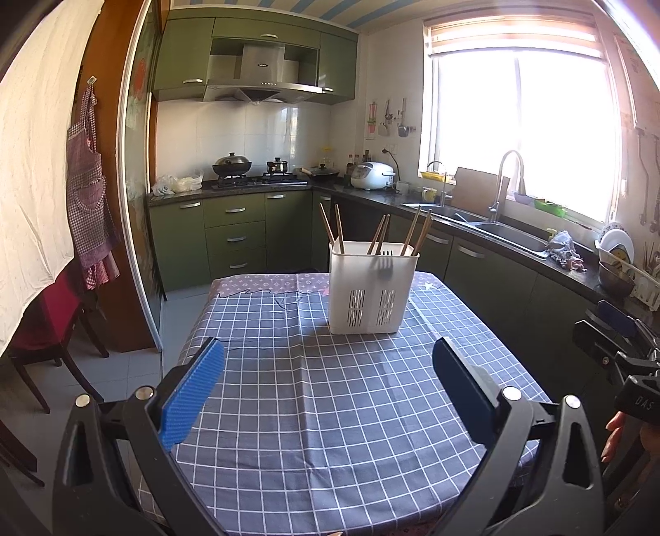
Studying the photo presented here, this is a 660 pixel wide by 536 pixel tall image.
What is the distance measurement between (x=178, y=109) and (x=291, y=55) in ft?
3.673

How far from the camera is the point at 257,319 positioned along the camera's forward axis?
470 millimetres

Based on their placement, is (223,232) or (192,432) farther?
(223,232)

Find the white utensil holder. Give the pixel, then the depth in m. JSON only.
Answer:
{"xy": [373, 288], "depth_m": 0.402}

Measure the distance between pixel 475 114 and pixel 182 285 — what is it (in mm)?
2424

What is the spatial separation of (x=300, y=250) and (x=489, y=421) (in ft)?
6.857

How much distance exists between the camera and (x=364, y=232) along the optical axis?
4.884 ft

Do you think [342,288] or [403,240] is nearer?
[342,288]

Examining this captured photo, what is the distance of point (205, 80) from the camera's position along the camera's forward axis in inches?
50.65

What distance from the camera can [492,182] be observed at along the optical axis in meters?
1.186

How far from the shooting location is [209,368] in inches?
3.69

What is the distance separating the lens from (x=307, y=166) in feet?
7.768

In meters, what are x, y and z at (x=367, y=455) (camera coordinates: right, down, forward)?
(0.046, 0.214, 0.234)

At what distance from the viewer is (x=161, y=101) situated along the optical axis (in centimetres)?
141.3

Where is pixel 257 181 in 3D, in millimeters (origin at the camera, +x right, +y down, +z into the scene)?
(-564, -714, 1900)

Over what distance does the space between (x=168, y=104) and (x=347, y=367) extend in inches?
91.90

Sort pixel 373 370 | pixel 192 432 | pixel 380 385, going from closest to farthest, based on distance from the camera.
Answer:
pixel 192 432 → pixel 380 385 → pixel 373 370

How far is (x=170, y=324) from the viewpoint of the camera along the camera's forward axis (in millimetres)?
1439
